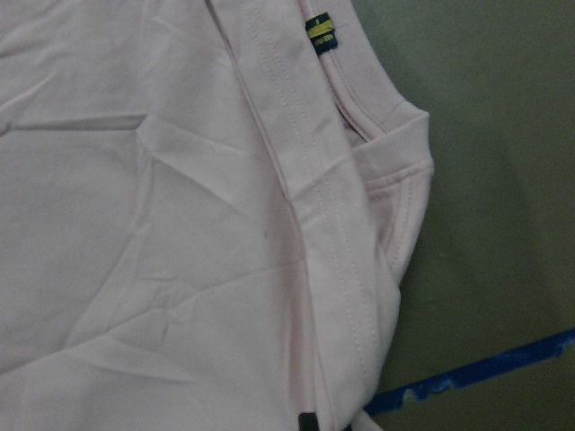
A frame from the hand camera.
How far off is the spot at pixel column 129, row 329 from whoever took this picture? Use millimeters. 215 millimeters from the camera.
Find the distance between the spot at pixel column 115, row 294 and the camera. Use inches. The spot at pixel column 115, row 294 sits about 8.5 inches away.
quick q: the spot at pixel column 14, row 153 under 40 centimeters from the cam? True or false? true
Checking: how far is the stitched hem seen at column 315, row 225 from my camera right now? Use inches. Around 7.2 inches.
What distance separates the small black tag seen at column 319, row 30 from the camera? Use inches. Estimated at 7.8 inches.
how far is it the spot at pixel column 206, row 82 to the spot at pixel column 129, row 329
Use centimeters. 13.2 centimeters
